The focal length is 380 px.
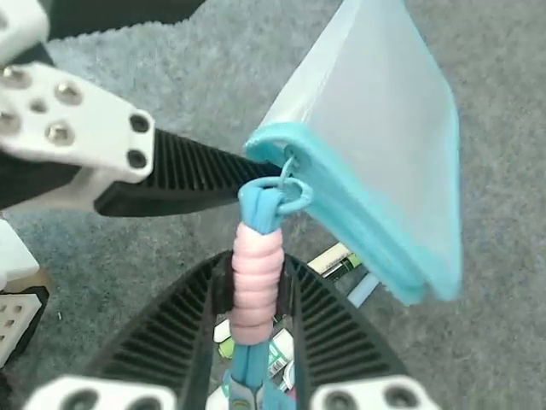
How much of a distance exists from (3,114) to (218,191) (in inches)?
2.27

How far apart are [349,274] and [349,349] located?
0.211 meters

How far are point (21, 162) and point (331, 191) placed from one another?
0.105 metres

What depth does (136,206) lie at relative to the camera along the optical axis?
0.346ft

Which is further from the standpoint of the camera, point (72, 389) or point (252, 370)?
point (252, 370)

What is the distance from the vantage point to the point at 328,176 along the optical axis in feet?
0.487

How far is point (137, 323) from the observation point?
0.092 metres

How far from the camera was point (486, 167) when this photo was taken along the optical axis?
1.054ft

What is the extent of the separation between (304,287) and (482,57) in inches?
12.08

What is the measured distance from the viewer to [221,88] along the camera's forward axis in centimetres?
29.2

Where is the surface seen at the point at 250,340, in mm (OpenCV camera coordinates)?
(-10, 42, 119)

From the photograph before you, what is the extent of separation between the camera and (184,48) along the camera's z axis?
290mm

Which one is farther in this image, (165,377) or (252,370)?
(252,370)

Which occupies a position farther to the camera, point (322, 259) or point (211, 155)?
point (322, 259)

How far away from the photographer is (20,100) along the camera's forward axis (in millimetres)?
80

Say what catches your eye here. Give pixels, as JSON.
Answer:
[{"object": "pouch", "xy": [384, 129]}]

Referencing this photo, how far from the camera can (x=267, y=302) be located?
122 millimetres

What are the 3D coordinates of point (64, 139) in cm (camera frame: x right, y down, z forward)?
(-4.8, -1.5, 8.5)
